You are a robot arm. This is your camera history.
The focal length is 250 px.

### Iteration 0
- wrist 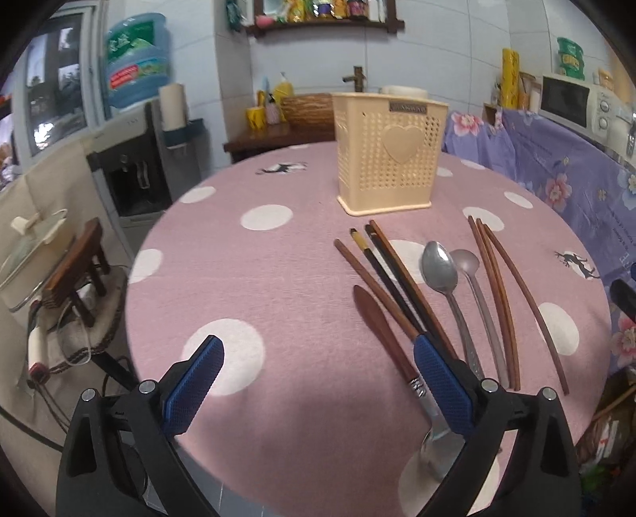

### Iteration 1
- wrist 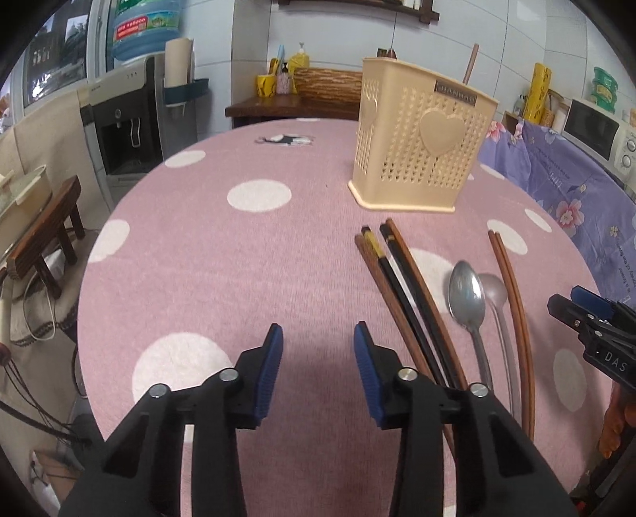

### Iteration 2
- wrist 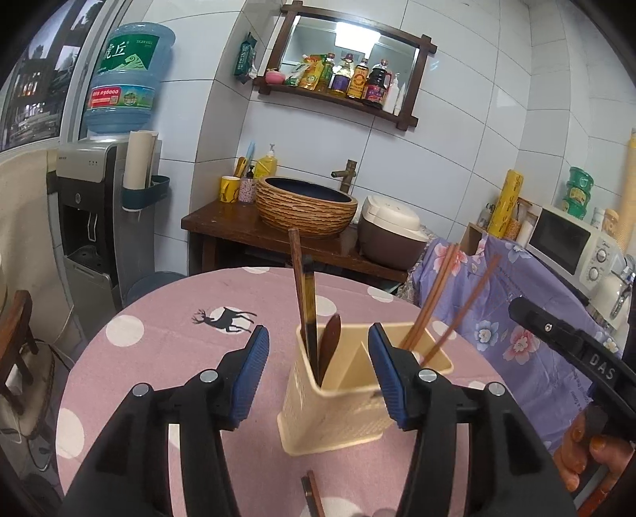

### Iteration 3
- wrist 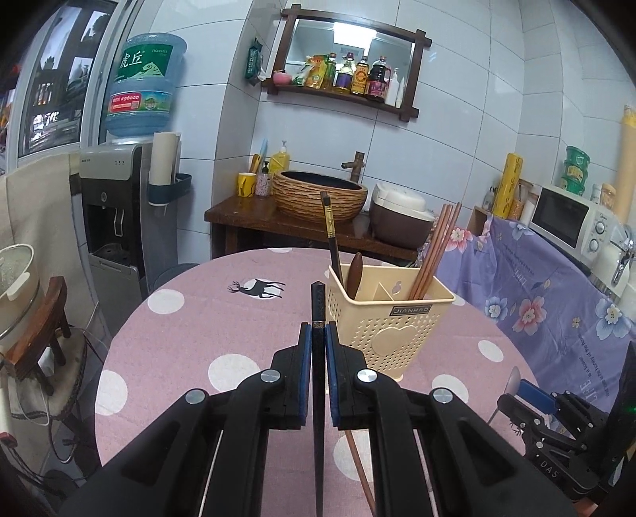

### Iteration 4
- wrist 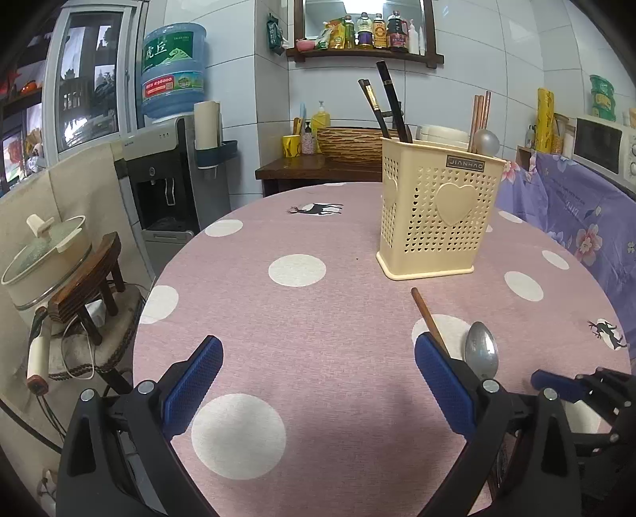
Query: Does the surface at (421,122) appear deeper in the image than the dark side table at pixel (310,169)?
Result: yep
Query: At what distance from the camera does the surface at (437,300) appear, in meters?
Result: The surface at (437,300) sits about 0.243 m away.
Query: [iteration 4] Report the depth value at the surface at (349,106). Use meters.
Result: Somewhere near 1.020 m.
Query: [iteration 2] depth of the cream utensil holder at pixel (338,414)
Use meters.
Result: Somewhere near 0.169 m.
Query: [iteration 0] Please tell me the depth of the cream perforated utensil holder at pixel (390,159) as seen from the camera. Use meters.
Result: 0.264 m or so.
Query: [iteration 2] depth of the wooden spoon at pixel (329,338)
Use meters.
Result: Maybe 0.197 m.
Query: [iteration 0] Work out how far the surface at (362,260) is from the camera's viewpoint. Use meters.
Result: Close to 0.241 m.
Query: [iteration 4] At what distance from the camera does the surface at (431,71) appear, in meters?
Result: Estimated at 0.815 m.
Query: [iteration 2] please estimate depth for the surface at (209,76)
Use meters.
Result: It's 0.551 m away.
